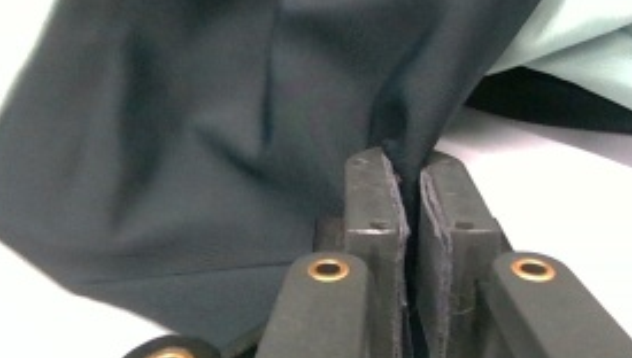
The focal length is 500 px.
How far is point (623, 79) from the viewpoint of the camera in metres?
0.144

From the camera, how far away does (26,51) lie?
9.22 inches

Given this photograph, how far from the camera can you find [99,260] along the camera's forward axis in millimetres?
154

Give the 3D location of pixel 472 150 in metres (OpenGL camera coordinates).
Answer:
(0.051, 0.009, -0.160)

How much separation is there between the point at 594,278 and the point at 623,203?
26mm

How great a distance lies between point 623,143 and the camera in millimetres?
148

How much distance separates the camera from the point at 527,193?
14.7 centimetres

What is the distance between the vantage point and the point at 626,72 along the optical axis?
14.5cm

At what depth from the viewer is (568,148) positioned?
0.153m

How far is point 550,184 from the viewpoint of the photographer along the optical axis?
0.483 ft

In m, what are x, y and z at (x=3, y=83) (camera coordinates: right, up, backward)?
(-0.134, 0.041, -0.223)

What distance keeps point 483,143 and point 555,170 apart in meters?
0.024

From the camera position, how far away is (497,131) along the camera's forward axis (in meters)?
0.162

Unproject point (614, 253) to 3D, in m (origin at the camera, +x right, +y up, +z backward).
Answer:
(0.082, -0.021, -0.132)
